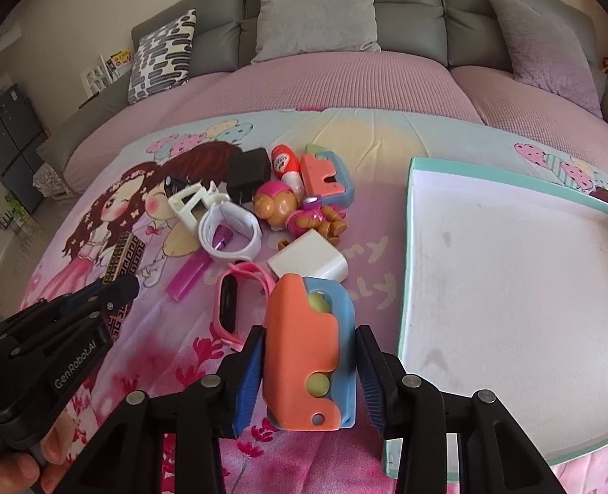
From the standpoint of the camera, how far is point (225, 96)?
1.735 ft

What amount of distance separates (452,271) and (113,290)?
23.3cm

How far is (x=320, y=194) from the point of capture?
20.9cm

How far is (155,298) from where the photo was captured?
0.670 ft

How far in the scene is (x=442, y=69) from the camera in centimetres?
54.3

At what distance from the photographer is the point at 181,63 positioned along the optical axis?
30.71 inches

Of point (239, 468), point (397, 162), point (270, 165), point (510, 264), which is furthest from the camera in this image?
point (270, 165)

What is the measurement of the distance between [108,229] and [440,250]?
0.390 meters

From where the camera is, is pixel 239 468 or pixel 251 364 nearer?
pixel 251 364

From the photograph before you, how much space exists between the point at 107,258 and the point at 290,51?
754mm

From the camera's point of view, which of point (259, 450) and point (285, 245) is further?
point (285, 245)

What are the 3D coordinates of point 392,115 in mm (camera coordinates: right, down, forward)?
(122, -185, 316)

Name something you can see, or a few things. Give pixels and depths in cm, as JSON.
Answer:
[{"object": "orange-and-blue plastic toy block", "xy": [307, 350], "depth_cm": 9.9}]

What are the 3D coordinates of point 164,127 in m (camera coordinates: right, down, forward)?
(-0.340, -0.298, 0.526)

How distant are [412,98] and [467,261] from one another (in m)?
0.353

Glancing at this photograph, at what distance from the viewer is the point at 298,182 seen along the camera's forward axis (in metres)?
0.238

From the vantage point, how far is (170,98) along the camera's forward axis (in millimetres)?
728

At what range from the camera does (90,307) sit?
0.350 ft
